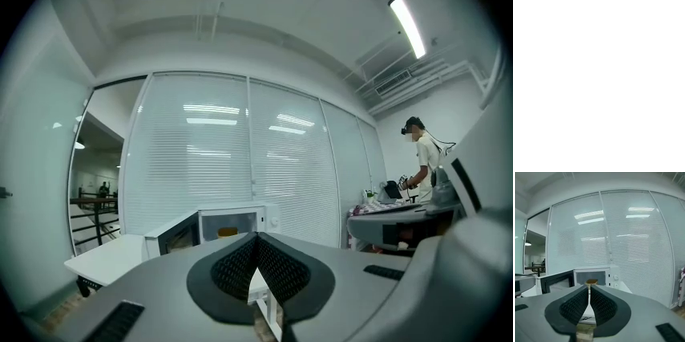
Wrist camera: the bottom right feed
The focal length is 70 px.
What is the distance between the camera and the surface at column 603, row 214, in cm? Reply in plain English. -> In this image, the depth of the surface at column 603, row 214 is roughly 102.5 cm.
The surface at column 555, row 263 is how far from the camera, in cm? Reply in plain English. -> In camera coordinates, the surface at column 555, row 263 has a depth of 104.1 cm.
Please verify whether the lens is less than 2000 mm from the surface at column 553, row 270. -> yes
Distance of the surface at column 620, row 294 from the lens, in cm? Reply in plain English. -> The depth of the surface at column 620, row 294 is 8.0 cm.
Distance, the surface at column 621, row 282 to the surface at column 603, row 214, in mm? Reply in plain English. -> The surface at column 621, row 282 and the surface at column 603, row 214 sit about 1067 mm from each other.
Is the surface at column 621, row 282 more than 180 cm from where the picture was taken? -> no
